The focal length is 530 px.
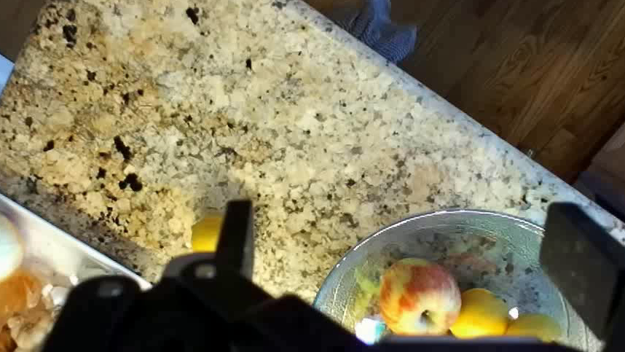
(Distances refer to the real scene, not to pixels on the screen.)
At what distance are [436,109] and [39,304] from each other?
52.2 cm

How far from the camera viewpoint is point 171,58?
576 mm

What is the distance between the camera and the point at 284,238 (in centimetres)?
61.4

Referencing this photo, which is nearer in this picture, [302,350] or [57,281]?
[302,350]

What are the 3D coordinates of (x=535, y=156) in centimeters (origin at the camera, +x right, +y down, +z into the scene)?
(63.1, -5.6, 152.7)

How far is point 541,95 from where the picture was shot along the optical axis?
1.481 meters

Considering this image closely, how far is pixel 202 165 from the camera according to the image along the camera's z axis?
603 mm

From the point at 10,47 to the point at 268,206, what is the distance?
4.518ft

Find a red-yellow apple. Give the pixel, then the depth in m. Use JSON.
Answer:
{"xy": [419, 297], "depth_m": 0.523}

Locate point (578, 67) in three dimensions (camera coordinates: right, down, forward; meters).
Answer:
(0.710, -0.291, 1.448)

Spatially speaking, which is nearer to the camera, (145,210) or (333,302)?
(333,302)

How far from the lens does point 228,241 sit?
0.131m

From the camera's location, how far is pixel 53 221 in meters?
0.642

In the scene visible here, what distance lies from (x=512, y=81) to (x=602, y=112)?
253 mm

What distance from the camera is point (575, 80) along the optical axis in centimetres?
145.8

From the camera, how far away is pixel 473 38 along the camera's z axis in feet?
4.793

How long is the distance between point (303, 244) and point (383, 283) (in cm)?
10.9

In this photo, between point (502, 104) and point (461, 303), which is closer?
point (461, 303)
